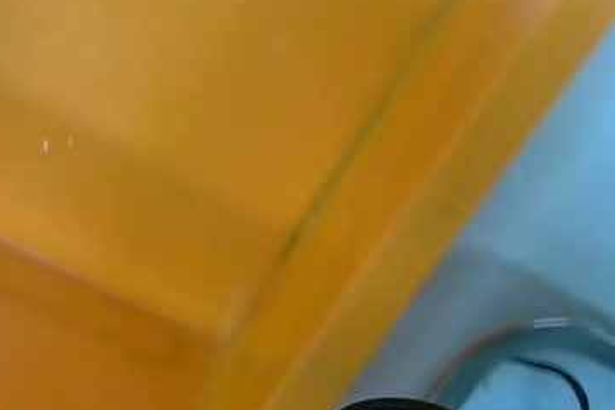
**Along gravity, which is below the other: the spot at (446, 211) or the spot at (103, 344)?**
the spot at (103, 344)

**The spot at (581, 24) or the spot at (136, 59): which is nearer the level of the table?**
the spot at (136, 59)

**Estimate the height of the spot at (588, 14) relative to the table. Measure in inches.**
2.7 in

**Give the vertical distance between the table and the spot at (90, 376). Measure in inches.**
1.5 in

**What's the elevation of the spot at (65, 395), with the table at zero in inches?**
2.0 in

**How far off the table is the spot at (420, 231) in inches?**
2.6 in

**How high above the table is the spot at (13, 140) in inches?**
0.0 in

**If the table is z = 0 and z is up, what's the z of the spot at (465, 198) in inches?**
2.6 in

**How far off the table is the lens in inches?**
8.5 in

